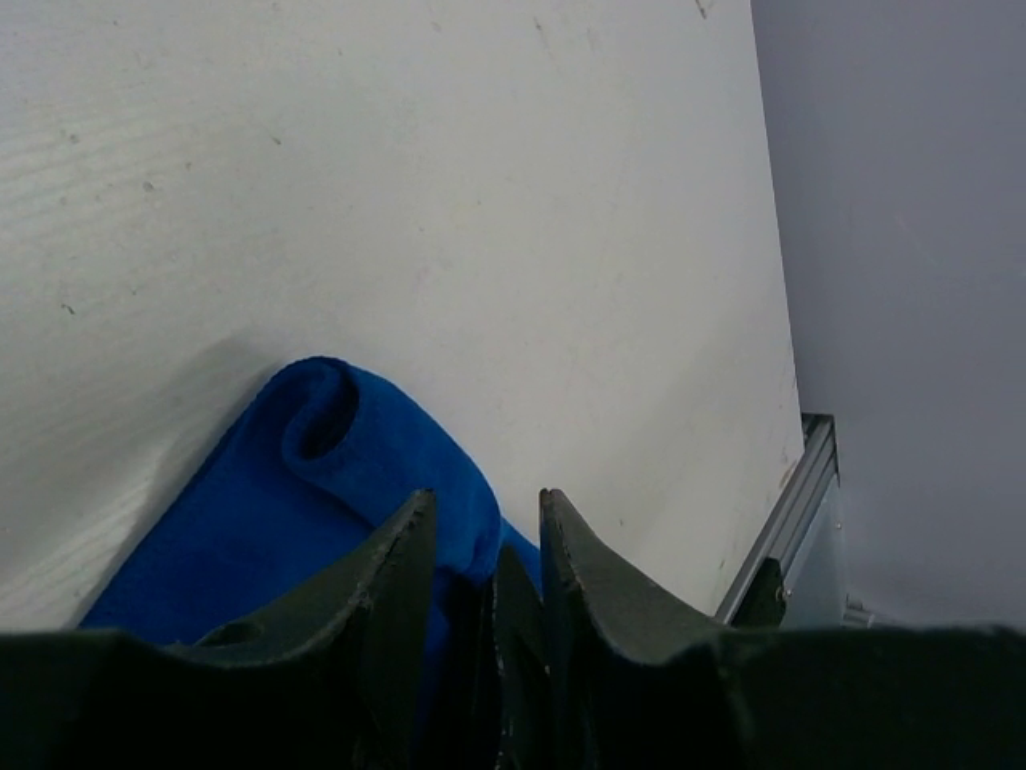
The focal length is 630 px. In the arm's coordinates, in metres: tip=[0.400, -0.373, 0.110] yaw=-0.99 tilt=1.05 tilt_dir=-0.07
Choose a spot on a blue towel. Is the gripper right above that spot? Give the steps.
Blue towel: at (329, 449)
Going straight down, the gripper lands at: (328, 454)
Error right in the picture ≈ 0.002 m
Error up in the picture ≈ 0.001 m
Picture right, in the arm's axes = (cos(yaw), sin(yaw)) = (cos(-0.99), sin(-0.99)) = (0.549, -0.836)
Picture up, in the arm's axes = (-sin(yaw), cos(yaw)) = (0.836, 0.549)
Move = error right * picture right + error up * picture up = 0.002 * (0.549, -0.836) + 0.001 * (0.836, 0.549) = (0.002, -0.001) m
Target = tip + move = (0.400, -0.373) + (0.002, -0.001) = (0.402, -0.374) m
Distance to move = sqrt(0.002^2 + (-0.001)^2) = 0.002 m
Lined up (within 0.02 m)? 0.002 < 0.02, so yes
